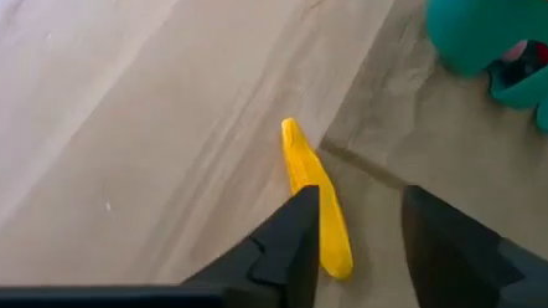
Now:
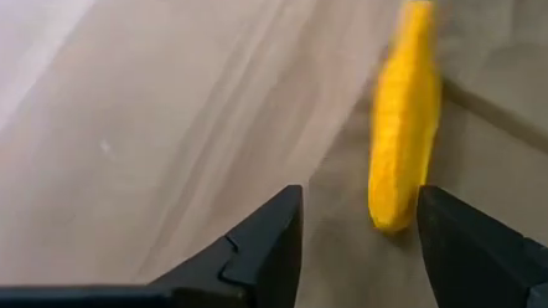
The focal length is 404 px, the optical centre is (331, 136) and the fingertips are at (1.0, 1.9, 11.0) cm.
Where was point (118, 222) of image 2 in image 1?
[115, 265]
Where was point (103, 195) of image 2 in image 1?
[104, 244]
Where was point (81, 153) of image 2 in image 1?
[88, 210]
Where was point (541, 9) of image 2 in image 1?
[434, 108]
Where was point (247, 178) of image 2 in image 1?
[217, 232]
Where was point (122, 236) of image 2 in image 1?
[118, 276]
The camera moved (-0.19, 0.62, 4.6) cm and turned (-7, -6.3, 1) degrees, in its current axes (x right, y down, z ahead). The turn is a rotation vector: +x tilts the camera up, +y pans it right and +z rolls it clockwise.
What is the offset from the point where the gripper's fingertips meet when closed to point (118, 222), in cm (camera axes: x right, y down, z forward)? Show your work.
Same point in image 1: (115, 265)
Lens distortion: small
Without the rotation = (115, 265) rotated by (7, 6.3, -1) degrees = (176, 211)
Shift in x = 176 − 118 = 58 px
Pixels from centre = 176 − 331 = -155 px
Depth = (focal length × move right − pixels from centre × move ahead) / shift = (404 × (-0.19) − (-155) × 4.6) / 58 = (-76.76 − (-713)) / 58 = 636.24 / 58 = 11.0 cm
Right of the camera = (x − centre x) × depth / focal length = (118 − 331) × 11.0 / 404 = -5.8 cm
Down from the camera = (y − centre y) × depth / focal length = (222 − 136) × 11.0 / 404 = 2.3 cm
From the fingertips = (right, down, depth) − fingertips = (-5.8, 2.3, 11.0) − (1.0, 1.9, 11.0) = (-6.8, 0.4, 0.0) cm
Between the fingers? no
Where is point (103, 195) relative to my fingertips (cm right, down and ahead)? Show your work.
Same point in image 1: (104, 244)
Lens distortion: small
Without the rotation = (104, 244) rotated by (7, 6.3, -1) degrees = (165, 192)
Shift in x = 165 − 103 = 62 px
Pixels from centre = 165 − 331 = -166 px
Depth = (focal length × move right − pixels from centre × move ahead) / shift = (404 × (-0.19) − (-166) × 4.6) / 62 = (-76.76 − (-763.6)) / 62 = 686.84 / 62 = 11.1 cm
Right of the camera = (x − centre x) × depth / focal length = (103 − 331) × 11.1 / 404 = -6.3 cm
Down from the camera = (y − centre y) × depth / focal length = (195 − 136) × 11.1 / 404 = 1.6 cm
From the fingertips = (right, down, depth) − fingertips = (-6.3, 1.6, 11.1) − (1.0, 1.9, 11.0) = (-7.3, -0.3, 0.1) cm
Between the fingers? no
